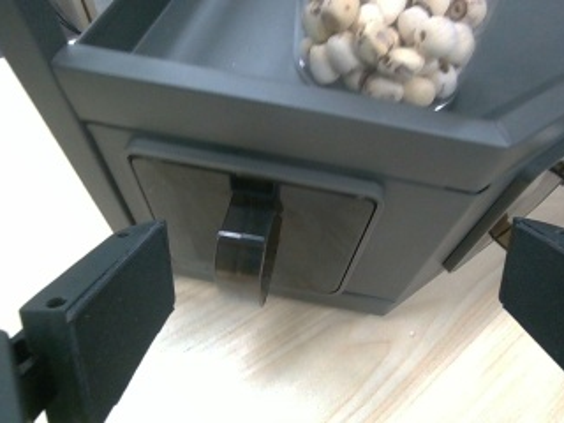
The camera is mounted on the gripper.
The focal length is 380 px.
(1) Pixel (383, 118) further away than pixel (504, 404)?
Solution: no
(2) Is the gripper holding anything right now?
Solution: No, the jaws are open and nothing is between them in their grip.
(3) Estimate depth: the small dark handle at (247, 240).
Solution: around 0.119m
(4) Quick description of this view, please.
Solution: Two open black gripper jaws face a dark grey unit with a handle on its front panel and a clear container of pale, round, seed-like pieces on top, all on a light wood-grain surface.
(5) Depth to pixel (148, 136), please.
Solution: around 0.119m
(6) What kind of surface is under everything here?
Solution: It's a light surface with a pale wood grain.
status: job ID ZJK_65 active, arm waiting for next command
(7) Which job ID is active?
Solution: The active job ID is ZJK_65.
